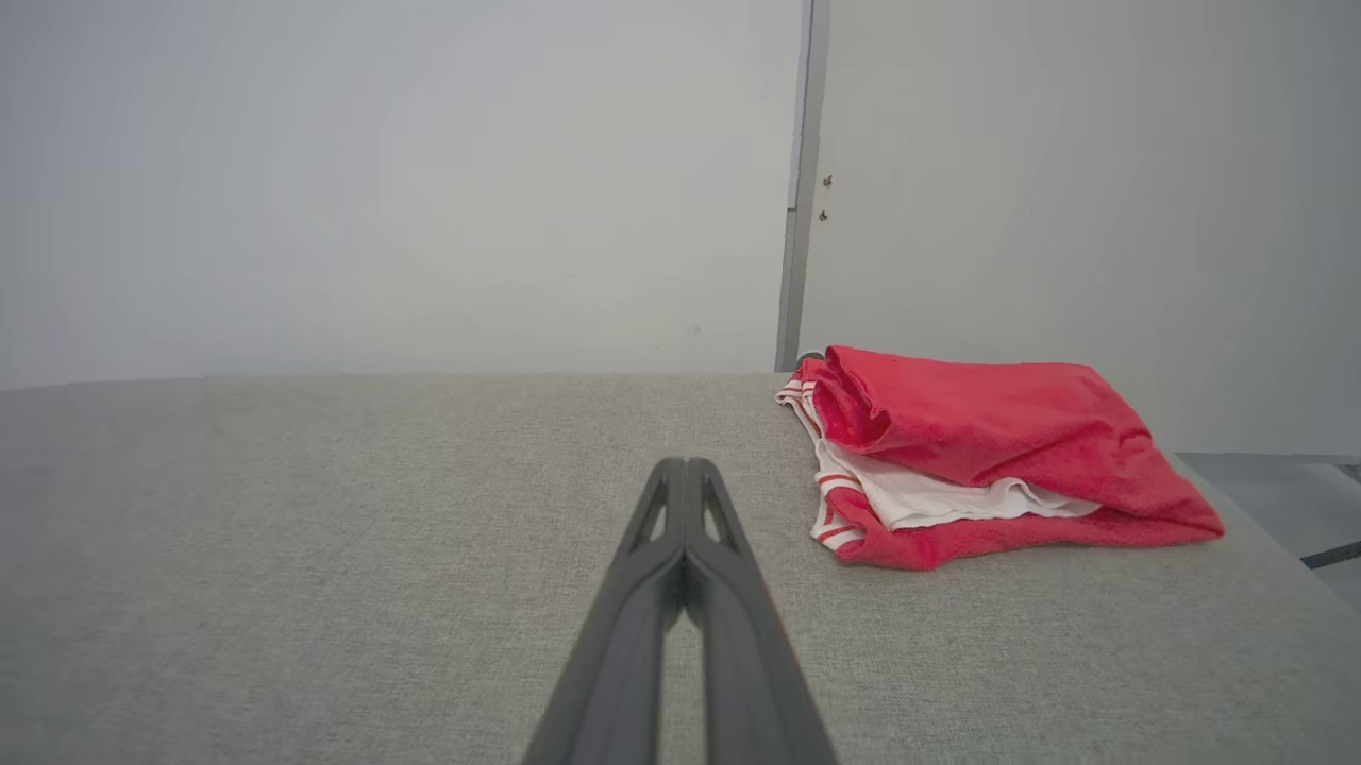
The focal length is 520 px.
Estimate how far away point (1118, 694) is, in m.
0.188
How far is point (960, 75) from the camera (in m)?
0.555
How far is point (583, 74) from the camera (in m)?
0.519
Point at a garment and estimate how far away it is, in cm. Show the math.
Position in the image: (1027, 426)
Edges: (819, 453), (1187, 482)
Size in the image = √((1187 − 819)² + (482 − 453)²) = 369 px
True size ≈ 19.1 cm
Depth = focal length × true size / size in the image = 520 × 19.1 / 369 = 26.9 cm
